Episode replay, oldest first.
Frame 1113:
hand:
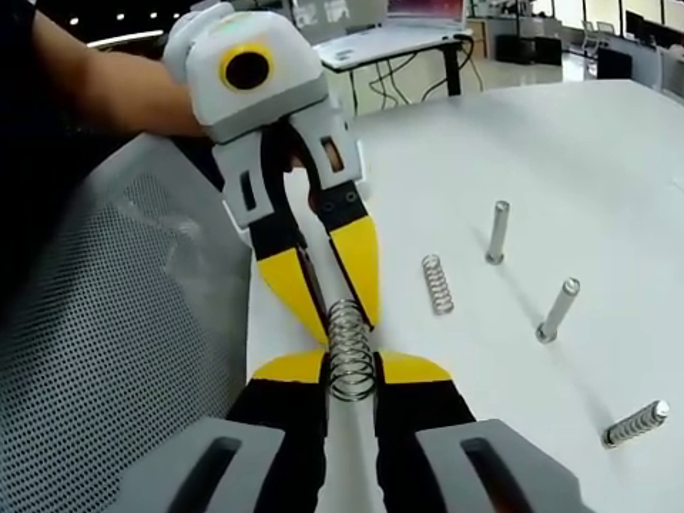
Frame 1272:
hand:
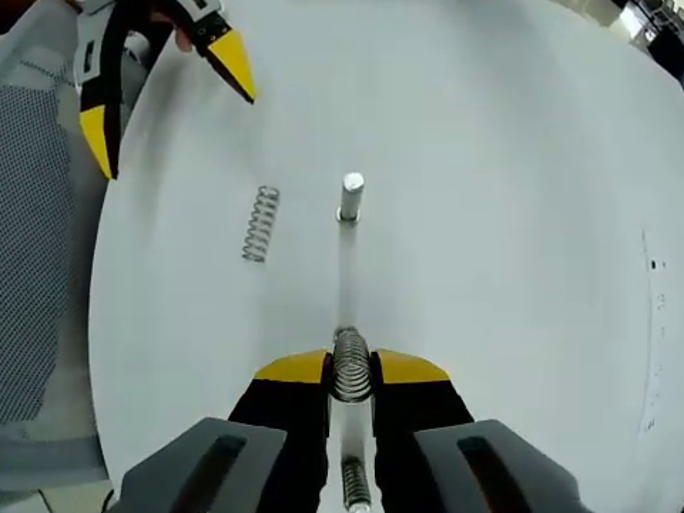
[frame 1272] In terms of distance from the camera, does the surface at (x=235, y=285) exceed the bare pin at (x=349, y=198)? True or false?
True.
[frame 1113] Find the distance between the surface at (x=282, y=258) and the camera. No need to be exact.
5 in.
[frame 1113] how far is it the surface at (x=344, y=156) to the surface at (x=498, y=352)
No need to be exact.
Just about 6 in.
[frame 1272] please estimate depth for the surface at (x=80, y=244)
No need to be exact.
The surface at (x=80, y=244) sits about 8 in away.
